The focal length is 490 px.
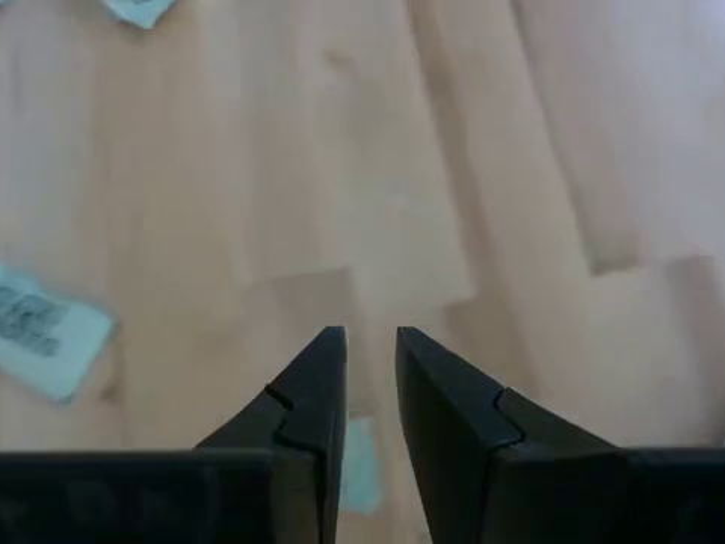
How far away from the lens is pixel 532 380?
17.5cm

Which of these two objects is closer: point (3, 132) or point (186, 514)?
point (186, 514)

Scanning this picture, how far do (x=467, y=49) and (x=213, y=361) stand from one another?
15.9cm

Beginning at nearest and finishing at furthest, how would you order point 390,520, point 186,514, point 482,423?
point 186,514 → point 482,423 → point 390,520

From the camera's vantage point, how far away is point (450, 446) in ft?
0.259

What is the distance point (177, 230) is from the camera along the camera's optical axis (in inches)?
7.21

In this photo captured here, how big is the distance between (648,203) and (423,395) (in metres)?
0.147

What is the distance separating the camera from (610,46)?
0.205 metres

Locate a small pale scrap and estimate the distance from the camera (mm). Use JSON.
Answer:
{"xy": [360, 452], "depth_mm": 167}

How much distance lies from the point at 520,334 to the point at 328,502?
12.7cm

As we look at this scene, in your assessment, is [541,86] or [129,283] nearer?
[129,283]

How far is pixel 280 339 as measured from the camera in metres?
0.175

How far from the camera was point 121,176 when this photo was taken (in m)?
0.187

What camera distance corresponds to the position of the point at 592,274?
0.603ft

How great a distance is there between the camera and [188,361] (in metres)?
0.172

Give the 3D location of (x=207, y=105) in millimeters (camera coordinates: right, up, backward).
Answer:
(-63, 67, -195)

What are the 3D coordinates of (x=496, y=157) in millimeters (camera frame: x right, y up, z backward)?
(51, 44, -193)

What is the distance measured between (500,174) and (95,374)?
0.166 m
